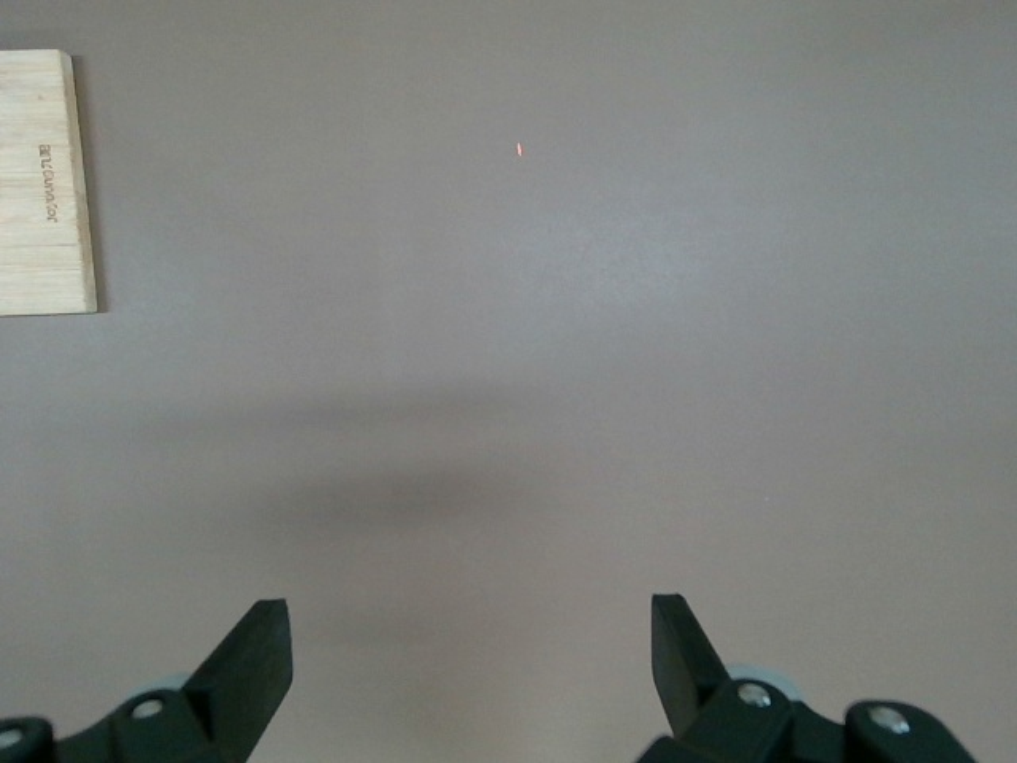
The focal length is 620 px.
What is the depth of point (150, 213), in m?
0.58
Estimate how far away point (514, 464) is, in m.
0.60
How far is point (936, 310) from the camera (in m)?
0.58
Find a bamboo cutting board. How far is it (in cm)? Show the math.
Pixel: (48, 277)
Endpoints: (48, 50), (48, 313)
Apparent span = 313 - 50 = 263 px
Real span ≈ 23.7 cm
Distance = focal length × real span / apparent span = 620 × 23.7 / 263 = 55.9 cm
